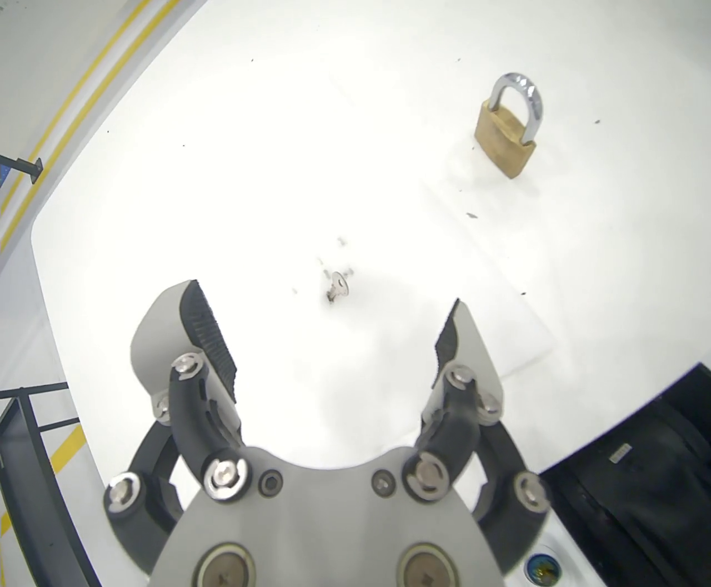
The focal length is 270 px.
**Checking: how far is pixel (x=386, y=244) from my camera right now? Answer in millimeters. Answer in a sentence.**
Pixel (x=386, y=244) lies at roughly 208 mm from the camera.

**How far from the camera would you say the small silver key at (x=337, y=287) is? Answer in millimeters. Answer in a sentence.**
From the look of it, the small silver key at (x=337, y=287) is 215 mm from the camera.

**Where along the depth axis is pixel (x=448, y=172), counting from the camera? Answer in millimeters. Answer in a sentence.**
The depth of pixel (x=448, y=172) is 199 mm.

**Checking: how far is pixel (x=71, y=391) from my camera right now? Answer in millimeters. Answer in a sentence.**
Pixel (x=71, y=391) has a depth from the camera of 319 mm.

